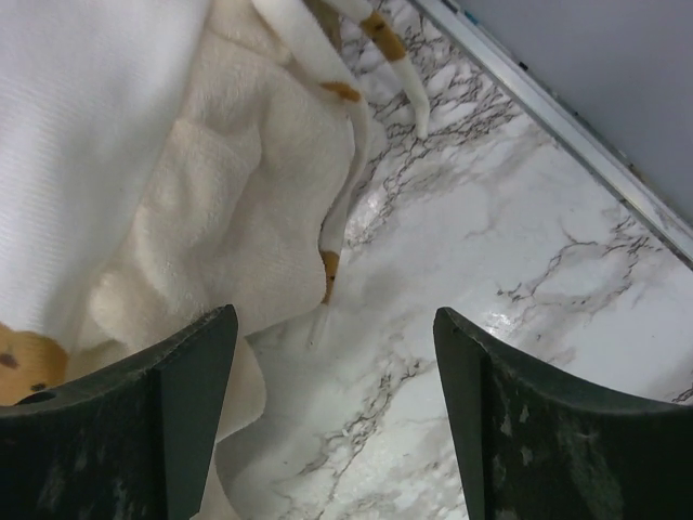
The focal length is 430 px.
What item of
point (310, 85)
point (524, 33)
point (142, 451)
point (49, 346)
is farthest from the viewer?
point (524, 33)

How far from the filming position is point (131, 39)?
0.121 m

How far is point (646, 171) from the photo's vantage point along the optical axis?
0.816 ft

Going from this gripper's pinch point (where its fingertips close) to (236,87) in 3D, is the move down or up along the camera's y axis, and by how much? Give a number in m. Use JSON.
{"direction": "up", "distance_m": 0.078}

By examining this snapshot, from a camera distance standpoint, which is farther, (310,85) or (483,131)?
(483,131)

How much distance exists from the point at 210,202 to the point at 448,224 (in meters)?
0.157

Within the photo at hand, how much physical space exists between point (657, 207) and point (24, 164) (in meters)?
0.301

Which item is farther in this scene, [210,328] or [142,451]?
[210,328]

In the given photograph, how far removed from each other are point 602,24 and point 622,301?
15.2cm

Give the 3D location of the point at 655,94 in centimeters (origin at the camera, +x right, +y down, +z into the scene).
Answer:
(16.0, -8.8, 22.0)

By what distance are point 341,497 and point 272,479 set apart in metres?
0.044

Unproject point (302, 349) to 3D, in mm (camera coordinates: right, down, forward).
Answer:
(-29, 53, 259)

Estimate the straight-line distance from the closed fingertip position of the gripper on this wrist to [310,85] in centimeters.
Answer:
9.0

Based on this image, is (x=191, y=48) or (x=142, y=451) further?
(x=191, y=48)

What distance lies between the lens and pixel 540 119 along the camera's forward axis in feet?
0.835

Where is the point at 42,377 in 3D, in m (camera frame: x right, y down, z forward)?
(-0.086, 0.032, 0.118)

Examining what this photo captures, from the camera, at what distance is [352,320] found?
0.258 metres

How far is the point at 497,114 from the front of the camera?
0.254m

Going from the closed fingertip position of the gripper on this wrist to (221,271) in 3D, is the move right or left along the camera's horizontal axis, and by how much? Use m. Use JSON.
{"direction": "left", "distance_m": 0.041}

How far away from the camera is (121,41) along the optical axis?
12.0cm

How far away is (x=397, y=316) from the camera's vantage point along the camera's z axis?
0.256 m

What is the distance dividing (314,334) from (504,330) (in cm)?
11.4

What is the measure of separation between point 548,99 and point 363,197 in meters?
0.130

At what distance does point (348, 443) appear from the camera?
257mm

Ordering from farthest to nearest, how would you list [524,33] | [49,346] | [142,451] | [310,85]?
[524,33]
[310,85]
[49,346]
[142,451]

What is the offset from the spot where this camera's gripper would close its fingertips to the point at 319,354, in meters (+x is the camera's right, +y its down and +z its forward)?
(-0.012, 0.036, 0.109)

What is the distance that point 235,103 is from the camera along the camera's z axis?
5.56 inches
